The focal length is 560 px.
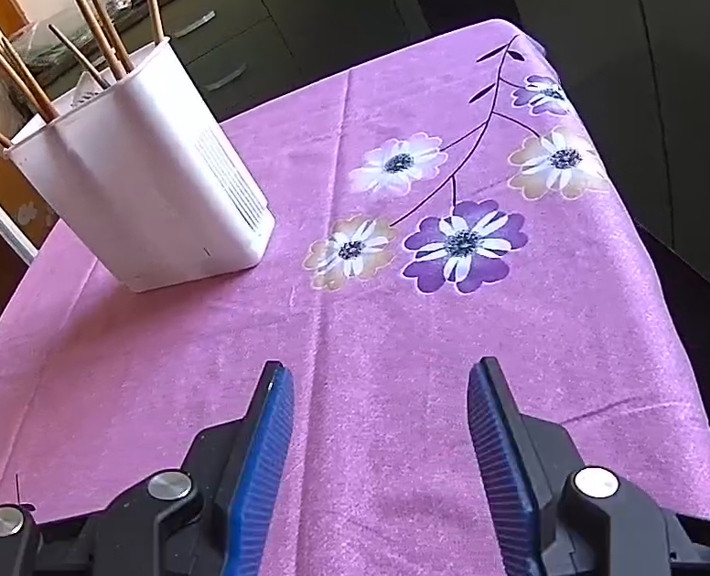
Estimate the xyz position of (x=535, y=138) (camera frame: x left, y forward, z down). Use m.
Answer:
(-0.118, 0.347, -0.097)

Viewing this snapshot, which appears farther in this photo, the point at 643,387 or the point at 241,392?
the point at 241,392

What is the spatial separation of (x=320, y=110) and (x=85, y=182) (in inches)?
9.91

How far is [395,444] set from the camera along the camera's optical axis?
0.808 feet

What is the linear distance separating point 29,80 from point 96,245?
145 mm

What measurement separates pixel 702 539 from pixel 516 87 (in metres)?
0.388

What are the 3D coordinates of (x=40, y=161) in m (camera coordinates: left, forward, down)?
(0.213, 0.332, -0.081)

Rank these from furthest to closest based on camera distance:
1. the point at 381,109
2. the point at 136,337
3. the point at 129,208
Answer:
the point at 381,109 → the point at 136,337 → the point at 129,208

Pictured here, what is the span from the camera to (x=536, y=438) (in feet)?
0.306

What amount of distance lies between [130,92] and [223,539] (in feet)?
0.913

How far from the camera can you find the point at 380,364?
28.0 centimetres

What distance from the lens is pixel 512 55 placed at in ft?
1.436

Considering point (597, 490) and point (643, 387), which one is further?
point (643, 387)

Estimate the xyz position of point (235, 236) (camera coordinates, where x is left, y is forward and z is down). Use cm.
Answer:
(7.9, 36.6, -3.3)

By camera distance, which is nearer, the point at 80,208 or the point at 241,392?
the point at 241,392

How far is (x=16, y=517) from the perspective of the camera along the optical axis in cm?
6.8

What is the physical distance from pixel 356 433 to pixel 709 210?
0.792 m

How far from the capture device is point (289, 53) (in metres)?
1.800

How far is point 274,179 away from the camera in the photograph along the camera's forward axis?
1.508 feet

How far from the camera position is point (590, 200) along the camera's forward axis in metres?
0.288

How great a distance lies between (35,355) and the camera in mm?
447

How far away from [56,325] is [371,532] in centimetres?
37.6

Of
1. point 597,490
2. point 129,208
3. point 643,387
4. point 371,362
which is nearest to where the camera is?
point 597,490
